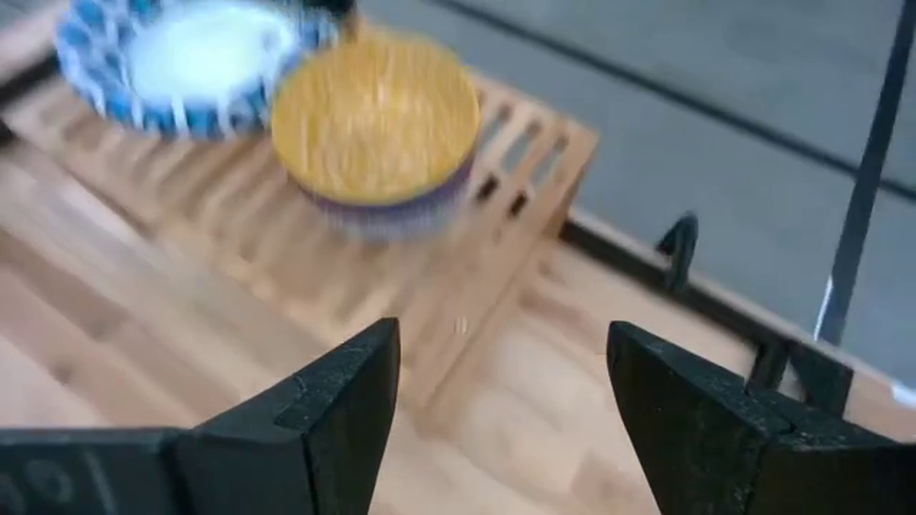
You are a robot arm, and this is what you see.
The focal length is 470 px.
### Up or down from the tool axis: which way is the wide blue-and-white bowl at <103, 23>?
up

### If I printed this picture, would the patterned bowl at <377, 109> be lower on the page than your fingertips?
no

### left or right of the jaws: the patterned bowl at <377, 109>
left

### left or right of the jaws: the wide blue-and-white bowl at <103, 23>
left

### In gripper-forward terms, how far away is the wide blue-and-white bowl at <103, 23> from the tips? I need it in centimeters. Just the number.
28.2

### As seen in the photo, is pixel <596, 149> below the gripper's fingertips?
no

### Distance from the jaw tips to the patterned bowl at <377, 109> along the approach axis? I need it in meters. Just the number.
0.195

